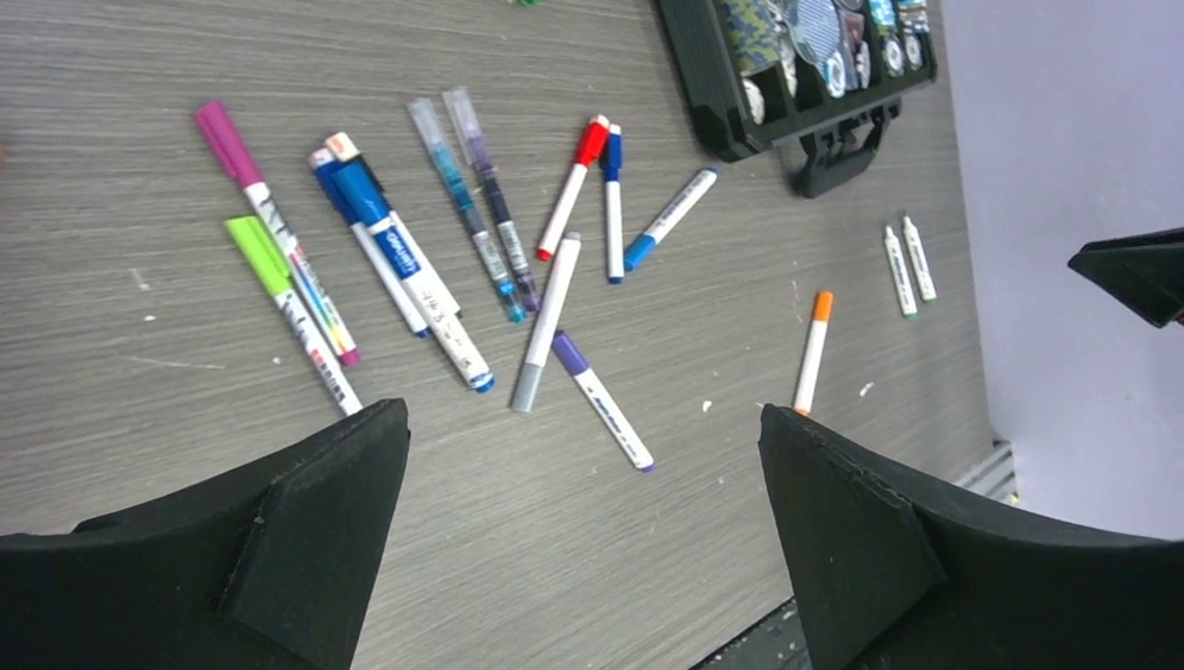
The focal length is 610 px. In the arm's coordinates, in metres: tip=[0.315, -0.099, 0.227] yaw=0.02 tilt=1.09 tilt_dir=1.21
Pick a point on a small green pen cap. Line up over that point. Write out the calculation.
Small green pen cap: at (245, 226)
Where the gripper would land: (356, 404)
Offset right in the picture ≈ -0.058 m
Offset up in the picture ≈ 0.085 m
Picture right, in the arm's axes = (cos(yaw), sin(yaw)) = (cos(0.02), sin(0.02)) = (1.000, 0.020)
Picture up, in the arm's axes = (-sin(yaw), cos(yaw)) = (-0.020, 1.000)
Move = offset right × picture right + offset up × picture up = -0.058 × (1.000, 0.020) + 0.085 × (-0.020, 1.000) = (-0.060, 0.084) m
Goal = tip + move = (0.315, -0.099) + (-0.060, 0.084) = (0.255, -0.015) m
Distance to move = √((-0.060)² + 0.084²) = 0.103 m
Lined up before moving (within 0.02 m)? 0.103 ≥ 0.02, so no
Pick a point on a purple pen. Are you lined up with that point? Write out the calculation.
Purple pen: at (458, 103)
Where the gripper would land: (356, 404)
Offset right in the picture ≈ 0.049 m
Offset up in the picture ≈ 0.177 m
Picture right, in the arm's axes = (cos(yaw), sin(yaw)) = (cos(0.02), sin(0.02)) = (1.000, 0.020)
Picture up, in the arm's axes = (-sin(yaw), cos(yaw)) = (-0.020, 1.000)
Move = offset right × picture right + offset up × picture up = 0.049 × (1.000, 0.020) + 0.177 × (-0.020, 1.000) = (0.045, 0.178) m
Goal = tip + move = (0.315, -0.099) + (0.045, 0.178) = (0.360, 0.079) m
Distance to move = √(0.045² + 0.178²) = 0.184 m
Lined up (within 0.02 m)? 0.184 ≥ 0.02, so no
